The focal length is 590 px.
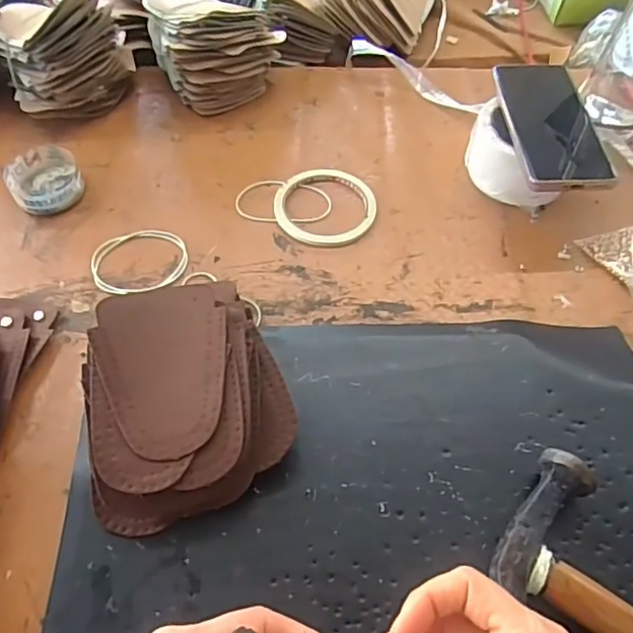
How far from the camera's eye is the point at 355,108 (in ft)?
2.08

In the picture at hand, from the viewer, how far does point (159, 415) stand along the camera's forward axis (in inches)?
14.47

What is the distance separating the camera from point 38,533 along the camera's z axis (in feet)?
1.25

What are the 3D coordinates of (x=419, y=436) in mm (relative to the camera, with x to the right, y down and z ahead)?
(71, 83, 403)

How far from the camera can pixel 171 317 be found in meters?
0.41

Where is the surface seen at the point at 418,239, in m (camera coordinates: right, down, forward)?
(0.093, -0.070, 0.532)

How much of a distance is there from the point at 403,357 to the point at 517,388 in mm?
85

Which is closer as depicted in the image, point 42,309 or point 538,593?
point 538,593

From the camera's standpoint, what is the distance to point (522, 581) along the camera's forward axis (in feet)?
1.07

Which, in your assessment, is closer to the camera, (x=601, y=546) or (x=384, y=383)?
(x=601, y=546)

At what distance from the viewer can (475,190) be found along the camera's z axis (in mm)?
564

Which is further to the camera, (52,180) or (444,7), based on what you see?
(444,7)

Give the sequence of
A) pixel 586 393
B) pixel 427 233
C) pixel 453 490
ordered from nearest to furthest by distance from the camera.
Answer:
1. pixel 453 490
2. pixel 586 393
3. pixel 427 233

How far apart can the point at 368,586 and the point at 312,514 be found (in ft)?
0.18

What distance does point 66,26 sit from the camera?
56.7 cm

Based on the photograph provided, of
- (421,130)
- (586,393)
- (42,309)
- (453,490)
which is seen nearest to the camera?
(453,490)

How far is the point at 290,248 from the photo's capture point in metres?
0.53

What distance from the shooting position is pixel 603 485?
0.39 m

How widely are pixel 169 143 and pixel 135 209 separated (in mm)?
95

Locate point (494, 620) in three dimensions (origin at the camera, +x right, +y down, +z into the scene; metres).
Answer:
(0.080, 0.137, 0.263)

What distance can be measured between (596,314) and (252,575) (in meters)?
0.34

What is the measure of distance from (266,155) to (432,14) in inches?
13.35

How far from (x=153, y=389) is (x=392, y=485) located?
16.8 cm
